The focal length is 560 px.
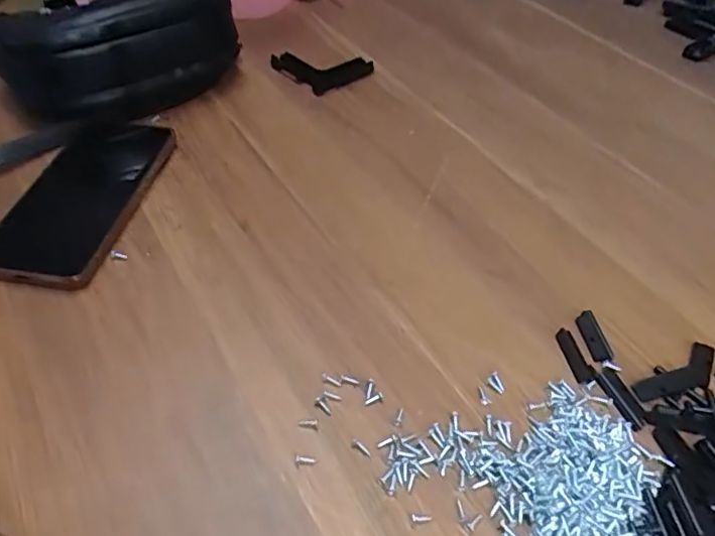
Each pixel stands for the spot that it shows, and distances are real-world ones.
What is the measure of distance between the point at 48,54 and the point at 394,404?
356mm

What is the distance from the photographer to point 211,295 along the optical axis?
1.145 ft

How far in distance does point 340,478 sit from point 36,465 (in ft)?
0.479

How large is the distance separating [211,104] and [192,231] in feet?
0.559

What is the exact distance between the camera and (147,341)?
0.327 m

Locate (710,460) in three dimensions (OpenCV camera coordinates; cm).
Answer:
(18.0, 9.8, 28.7)

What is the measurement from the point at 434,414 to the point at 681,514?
12.3 cm

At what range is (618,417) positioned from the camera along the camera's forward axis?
30.4cm

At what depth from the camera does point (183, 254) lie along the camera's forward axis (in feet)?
1.223

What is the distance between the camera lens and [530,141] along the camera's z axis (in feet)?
1.645

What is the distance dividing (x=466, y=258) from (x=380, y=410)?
134mm

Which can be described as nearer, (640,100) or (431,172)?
(431,172)

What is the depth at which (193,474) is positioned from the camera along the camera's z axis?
27.3 cm

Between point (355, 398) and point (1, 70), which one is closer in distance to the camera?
point (355, 398)

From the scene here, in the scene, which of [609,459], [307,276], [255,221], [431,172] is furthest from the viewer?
[431,172]

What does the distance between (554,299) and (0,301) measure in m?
0.342

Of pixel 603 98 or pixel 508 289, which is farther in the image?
pixel 603 98

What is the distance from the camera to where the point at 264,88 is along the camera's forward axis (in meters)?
0.527

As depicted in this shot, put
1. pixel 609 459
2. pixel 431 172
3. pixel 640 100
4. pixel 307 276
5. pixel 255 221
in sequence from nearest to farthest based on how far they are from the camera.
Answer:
pixel 609 459
pixel 307 276
pixel 255 221
pixel 431 172
pixel 640 100

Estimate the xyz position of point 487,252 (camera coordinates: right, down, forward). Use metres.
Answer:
(0.091, -0.011, 0.393)

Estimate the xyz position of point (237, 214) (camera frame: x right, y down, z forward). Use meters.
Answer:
(-0.085, -0.038, 0.398)

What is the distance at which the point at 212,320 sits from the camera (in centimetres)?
33.6

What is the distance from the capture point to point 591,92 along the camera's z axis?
56.4 cm
